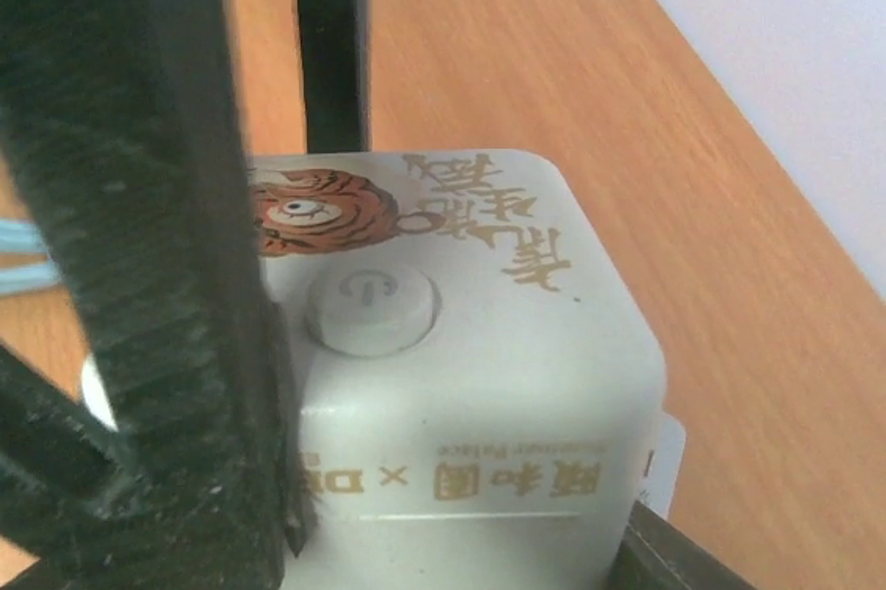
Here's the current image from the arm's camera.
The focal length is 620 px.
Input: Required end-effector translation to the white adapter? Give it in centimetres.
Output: right 0.8 centimetres, up 4.3 centimetres and back 2.4 centimetres
